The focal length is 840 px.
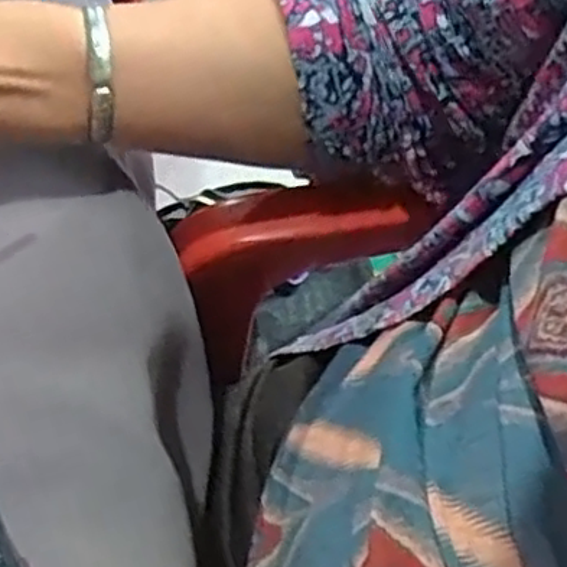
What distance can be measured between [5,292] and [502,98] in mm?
212

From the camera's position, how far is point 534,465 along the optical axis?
0.785 feet

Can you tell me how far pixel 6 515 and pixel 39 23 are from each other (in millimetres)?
188

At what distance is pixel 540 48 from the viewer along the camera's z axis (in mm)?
290

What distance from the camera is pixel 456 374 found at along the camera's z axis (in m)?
0.281

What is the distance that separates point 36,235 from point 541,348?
0.694ft

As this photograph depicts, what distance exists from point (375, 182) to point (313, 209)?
3.2 cm

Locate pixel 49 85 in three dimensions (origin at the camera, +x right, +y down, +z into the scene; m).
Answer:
(-0.094, -0.079, 0.322)

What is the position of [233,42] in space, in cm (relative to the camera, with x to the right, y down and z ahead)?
(-2.1, -9.9, 33.9)

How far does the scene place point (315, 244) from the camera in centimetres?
40.8

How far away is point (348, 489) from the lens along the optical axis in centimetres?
29.1

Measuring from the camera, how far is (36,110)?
1.069ft

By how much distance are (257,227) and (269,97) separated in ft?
0.246

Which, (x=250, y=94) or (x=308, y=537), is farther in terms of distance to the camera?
(x=250, y=94)

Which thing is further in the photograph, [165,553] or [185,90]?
[185,90]

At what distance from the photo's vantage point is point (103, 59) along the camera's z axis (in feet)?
1.056

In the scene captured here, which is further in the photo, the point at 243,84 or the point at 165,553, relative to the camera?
the point at 243,84

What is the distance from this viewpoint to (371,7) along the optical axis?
352mm

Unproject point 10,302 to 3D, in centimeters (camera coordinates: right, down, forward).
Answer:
(-11.1, 0.8, 32.9)

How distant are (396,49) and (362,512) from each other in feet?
0.605

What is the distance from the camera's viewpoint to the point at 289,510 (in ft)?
1.055
